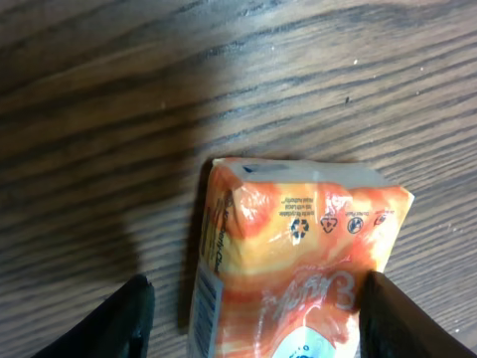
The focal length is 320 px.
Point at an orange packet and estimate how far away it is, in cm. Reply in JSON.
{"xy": [304, 218], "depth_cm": 7.6}
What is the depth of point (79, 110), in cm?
8.1
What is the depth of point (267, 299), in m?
0.08
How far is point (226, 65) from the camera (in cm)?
8.5
